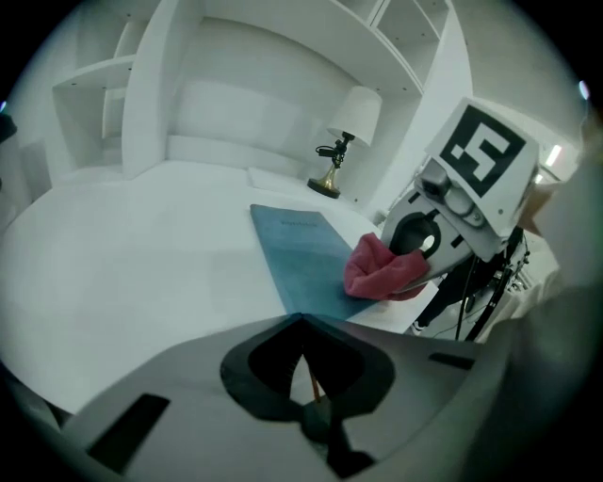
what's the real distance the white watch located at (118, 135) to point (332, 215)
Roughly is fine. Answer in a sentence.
This image doesn't seem to have a white watch in it.
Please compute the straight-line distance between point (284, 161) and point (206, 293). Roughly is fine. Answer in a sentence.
They're about 55 centimetres apart.
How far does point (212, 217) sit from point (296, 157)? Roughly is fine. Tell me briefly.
Somewhere around 49 centimetres.
